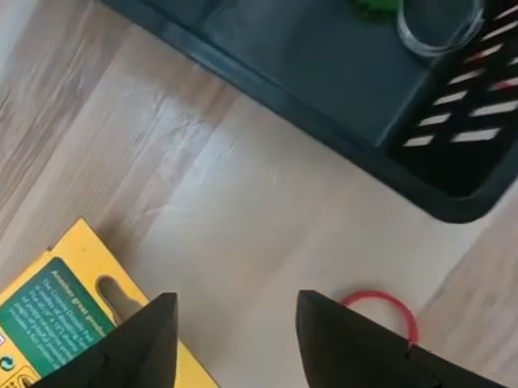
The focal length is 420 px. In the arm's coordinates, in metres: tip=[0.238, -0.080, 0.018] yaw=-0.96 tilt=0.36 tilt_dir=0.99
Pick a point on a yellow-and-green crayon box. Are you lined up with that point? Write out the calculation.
Yellow-and-green crayon box: pixel (49, 316)
Where the gripper would land: (247, 291)
Offset right in the picture ~ -0.066 m
Offset up in the picture ~ -0.009 m
Picture right, in the arm's axes = (cos(yaw), sin(yaw)) = (cos(-0.96), sin(-0.96)) = (0.574, -0.819)
Picture up, in the arm's axes = (-sin(yaw), cos(yaw)) = (0.819, 0.574)
Move = offset right * picture right + offset up * picture up = -0.066 * (0.574, -0.819) + (-0.009) * (0.819, 0.574) = (-0.045, 0.049) m
Target = tip + move = (0.238, -0.080) + (-0.045, 0.049) = (0.193, -0.031) m
Length of the move = sqrt((-0.045)**2 + 0.049**2) = 0.067 m
Lined up (within 0.02 m)? 0.067 >= 0.02, so no
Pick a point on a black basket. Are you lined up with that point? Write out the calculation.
Black basket: pixel (447, 133)
Where the gripper would land: (247, 291)
Offset right in the picture ~ 0.050 m
Offset up in the picture ~ 0.043 m
Picture right, in the arm's axes = (cos(yaw), sin(yaw)) = (cos(-0.96), sin(-0.96)) = (0.574, -0.819)
Picture up, in the arm's axes = (-sin(yaw), cos(yaw)) = (0.819, 0.574)
Move = offset right * picture right + offset up * picture up = 0.050 * (0.574, -0.819) + 0.043 * (0.819, 0.574) = (0.064, -0.016) m
Target = tip + move = (0.238, -0.080) + (0.064, -0.016) = (0.302, -0.096) m
Length of the move = sqrt(0.064**2 + (-0.016)**2) = 0.066 m
Lined up (within 0.02 m)? 0.066 >= 0.02, so no
